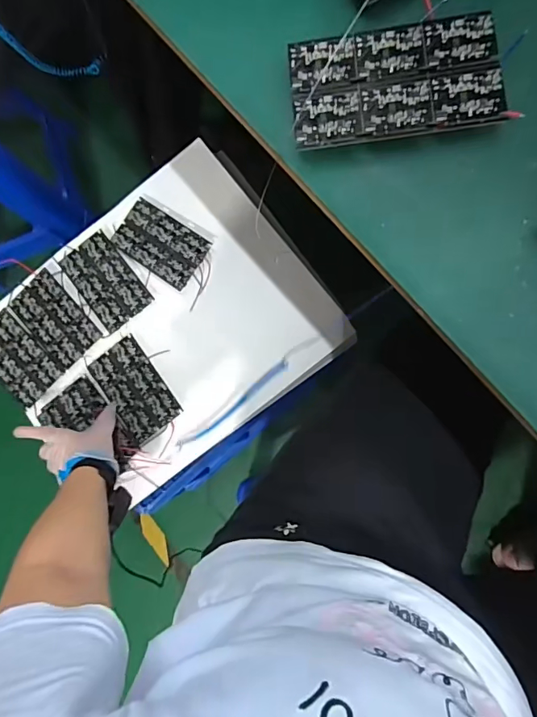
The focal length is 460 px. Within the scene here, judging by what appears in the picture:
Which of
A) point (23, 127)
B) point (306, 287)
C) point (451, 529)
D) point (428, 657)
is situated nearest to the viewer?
point (428, 657)

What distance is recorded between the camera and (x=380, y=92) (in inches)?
13.53

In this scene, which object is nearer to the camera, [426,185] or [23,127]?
[426,185]

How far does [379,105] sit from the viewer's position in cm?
34.3

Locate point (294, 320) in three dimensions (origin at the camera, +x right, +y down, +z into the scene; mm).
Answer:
(40, -59, 707)

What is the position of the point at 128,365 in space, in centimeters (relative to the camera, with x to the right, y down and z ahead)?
(-22.5, 1.1, 73.0)

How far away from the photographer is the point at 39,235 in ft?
3.506

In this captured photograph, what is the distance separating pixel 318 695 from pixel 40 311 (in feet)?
2.321

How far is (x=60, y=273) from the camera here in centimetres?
75.2

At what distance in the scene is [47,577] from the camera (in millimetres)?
380

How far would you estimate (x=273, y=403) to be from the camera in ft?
2.399

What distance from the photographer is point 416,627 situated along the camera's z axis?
0.356m

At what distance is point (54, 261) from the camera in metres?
0.759

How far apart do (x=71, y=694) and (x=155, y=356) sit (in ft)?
1.797

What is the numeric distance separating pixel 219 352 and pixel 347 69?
0.460 meters

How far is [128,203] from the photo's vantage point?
0.757 metres

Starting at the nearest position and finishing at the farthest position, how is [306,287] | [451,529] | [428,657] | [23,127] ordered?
[428,657] < [451,529] < [306,287] < [23,127]

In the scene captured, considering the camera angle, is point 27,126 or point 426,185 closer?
point 426,185

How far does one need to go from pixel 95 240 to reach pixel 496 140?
60.7cm

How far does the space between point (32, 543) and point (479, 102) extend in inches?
20.13

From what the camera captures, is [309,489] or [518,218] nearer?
[518,218]

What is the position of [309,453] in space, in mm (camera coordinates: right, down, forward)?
(47, 110, 532)

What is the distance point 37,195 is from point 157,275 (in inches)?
19.07
